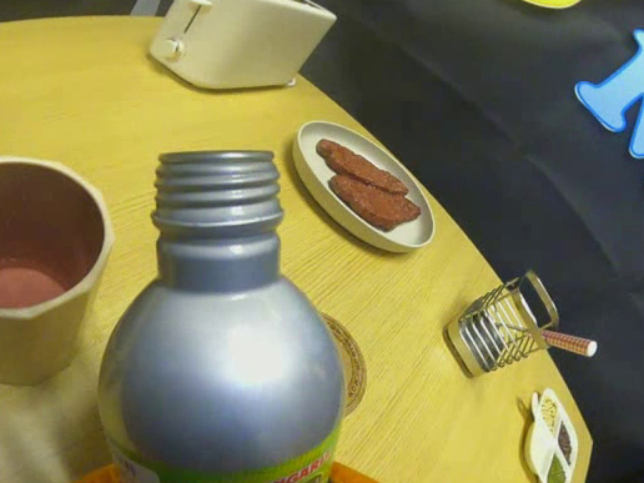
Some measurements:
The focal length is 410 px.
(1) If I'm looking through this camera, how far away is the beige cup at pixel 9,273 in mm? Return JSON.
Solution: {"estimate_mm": 173}
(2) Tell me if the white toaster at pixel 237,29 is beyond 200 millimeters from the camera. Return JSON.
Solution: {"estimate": true}
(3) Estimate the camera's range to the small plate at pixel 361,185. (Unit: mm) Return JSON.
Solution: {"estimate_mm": 437}
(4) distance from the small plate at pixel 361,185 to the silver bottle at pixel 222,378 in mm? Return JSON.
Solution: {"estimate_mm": 384}
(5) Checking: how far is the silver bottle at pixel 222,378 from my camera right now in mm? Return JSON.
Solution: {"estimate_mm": 71}
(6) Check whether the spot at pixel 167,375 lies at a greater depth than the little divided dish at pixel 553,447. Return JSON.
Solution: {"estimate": false}
